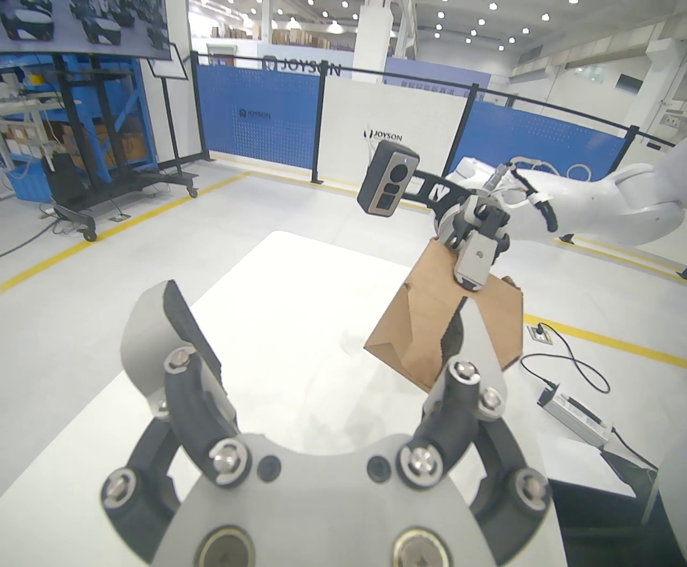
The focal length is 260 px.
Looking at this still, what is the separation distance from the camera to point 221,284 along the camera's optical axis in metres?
0.519

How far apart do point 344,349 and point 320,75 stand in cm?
304.8

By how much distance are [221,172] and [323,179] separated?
4.040 feet

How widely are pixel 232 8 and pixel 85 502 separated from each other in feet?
18.222

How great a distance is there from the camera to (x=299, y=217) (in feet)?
7.517

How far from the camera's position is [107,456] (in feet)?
0.866

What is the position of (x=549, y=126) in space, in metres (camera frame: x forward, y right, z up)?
(2.172, 2.007, 1.465)

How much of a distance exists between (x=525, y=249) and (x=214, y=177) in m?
3.349

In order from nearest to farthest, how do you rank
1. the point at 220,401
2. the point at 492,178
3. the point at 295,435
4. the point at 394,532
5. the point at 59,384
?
1. the point at 394,532
2. the point at 220,401
3. the point at 492,178
4. the point at 295,435
5. the point at 59,384

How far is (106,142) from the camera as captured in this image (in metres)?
2.046

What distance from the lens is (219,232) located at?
6.266 feet

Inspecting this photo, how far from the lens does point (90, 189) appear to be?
5.956 feet

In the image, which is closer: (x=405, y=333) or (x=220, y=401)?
(x=220, y=401)

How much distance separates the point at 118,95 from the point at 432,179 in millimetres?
3057

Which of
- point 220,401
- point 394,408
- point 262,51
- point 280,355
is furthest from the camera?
point 262,51

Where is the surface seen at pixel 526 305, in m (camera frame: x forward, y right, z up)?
(1.695, 1.347, -0.114)

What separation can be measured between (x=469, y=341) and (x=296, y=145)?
3371mm

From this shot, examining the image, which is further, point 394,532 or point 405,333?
point 405,333

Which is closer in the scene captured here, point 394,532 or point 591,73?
point 394,532

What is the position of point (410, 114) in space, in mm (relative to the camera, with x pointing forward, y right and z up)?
(2481, 812, 1721)

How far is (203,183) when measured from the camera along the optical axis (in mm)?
2682

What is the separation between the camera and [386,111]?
2.523 m

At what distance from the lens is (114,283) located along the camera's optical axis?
1.341 m
